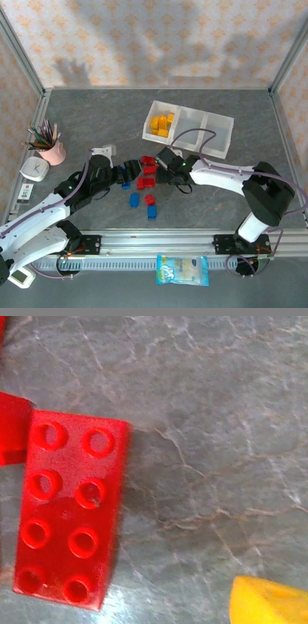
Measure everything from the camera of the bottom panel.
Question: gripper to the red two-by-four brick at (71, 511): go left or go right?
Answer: Left, I think.

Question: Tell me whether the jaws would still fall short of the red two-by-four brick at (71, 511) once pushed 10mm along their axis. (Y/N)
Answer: Y.

